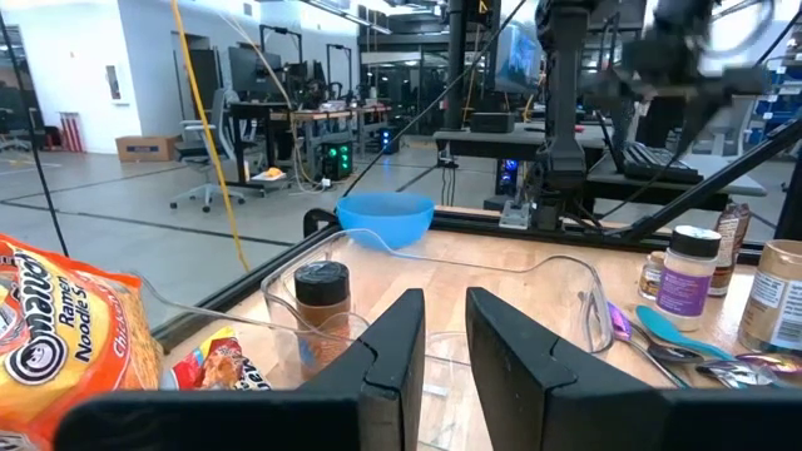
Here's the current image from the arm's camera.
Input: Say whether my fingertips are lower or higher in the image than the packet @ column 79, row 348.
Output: higher
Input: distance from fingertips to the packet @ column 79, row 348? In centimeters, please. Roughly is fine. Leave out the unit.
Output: 19
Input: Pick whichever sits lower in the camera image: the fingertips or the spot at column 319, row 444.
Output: the spot at column 319, row 444
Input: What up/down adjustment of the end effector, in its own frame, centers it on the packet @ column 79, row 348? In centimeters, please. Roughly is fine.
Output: 7 down
